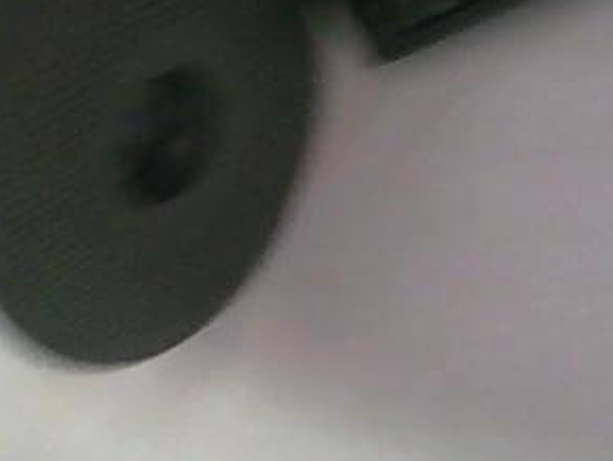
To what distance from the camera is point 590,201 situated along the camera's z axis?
341 mm

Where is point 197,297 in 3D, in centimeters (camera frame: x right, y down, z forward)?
(-4.9, 3.0, 36.8)

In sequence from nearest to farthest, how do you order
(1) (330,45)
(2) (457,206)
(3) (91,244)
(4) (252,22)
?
(3) (91,244) < (4) (252,22) < (2) (457,206) < (1) (330,45)

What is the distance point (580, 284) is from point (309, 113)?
138 mm

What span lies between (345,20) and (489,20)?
0.06 meters

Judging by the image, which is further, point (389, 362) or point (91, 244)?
point (389, 362)

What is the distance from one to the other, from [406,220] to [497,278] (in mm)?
47

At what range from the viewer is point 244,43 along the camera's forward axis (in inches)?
13.39

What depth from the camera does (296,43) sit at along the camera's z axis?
14.51 inches

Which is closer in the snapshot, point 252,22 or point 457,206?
point 252,22

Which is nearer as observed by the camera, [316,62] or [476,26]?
[476,26]

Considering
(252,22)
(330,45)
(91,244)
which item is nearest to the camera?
(91,244)

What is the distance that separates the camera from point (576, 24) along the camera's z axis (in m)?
0.35

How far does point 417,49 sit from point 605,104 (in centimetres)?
7.5

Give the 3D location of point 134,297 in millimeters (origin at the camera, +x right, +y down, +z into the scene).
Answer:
(-71, 27, 334)

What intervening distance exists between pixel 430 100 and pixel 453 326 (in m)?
0.10

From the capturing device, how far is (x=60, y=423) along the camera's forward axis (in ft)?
1.60

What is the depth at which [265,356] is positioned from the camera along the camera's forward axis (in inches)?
16.27

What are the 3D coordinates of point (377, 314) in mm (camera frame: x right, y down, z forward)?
(31, 38, 384)

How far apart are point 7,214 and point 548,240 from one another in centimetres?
21.1

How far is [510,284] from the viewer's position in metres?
0.35

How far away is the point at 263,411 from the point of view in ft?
1.35

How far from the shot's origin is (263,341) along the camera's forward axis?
415 millimetres
